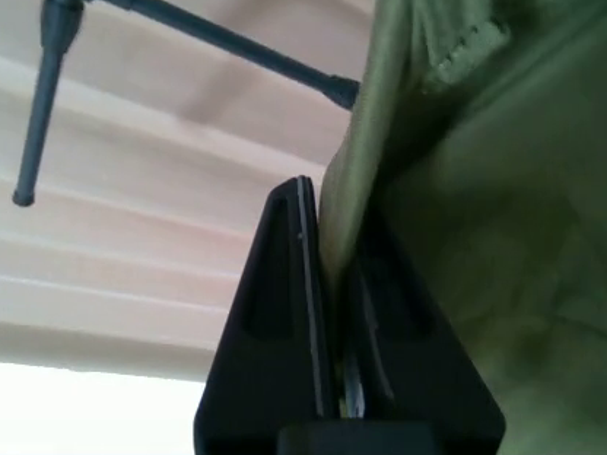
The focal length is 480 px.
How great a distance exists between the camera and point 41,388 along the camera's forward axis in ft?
3.645

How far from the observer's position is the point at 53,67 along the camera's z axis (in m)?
0.436

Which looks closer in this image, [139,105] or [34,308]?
[139,105]

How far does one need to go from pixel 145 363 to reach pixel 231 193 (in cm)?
54.6

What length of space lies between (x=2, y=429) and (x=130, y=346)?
371mm

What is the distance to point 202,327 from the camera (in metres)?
1.236

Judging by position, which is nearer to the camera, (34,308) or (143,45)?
(143,45)

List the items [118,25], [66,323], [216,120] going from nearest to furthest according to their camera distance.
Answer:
[118,25]
[216,120]
[66,323]

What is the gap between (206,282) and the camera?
1136 millimetres

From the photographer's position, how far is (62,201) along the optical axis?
870mm

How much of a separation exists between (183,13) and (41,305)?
0.815 m

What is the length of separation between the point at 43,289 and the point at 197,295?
1.126ft

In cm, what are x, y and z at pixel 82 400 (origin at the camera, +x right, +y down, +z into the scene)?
(-56.0, 43.8, 118.0)

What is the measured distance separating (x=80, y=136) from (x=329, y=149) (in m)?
0.452

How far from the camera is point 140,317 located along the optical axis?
1.117 metres

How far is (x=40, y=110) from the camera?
473mm

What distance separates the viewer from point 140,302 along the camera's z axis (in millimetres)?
1092

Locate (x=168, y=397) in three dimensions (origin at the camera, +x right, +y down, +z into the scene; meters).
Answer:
(-0.369, 0.463, 1.284)

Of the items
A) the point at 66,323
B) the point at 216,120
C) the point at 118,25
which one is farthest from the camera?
the point at 66,323

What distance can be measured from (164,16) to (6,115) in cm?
48.2

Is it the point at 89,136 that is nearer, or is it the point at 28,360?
the point at 89,136

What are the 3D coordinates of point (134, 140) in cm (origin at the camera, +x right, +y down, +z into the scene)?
(-29.8, -15.3, 82.1)

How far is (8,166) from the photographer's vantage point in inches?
31.22
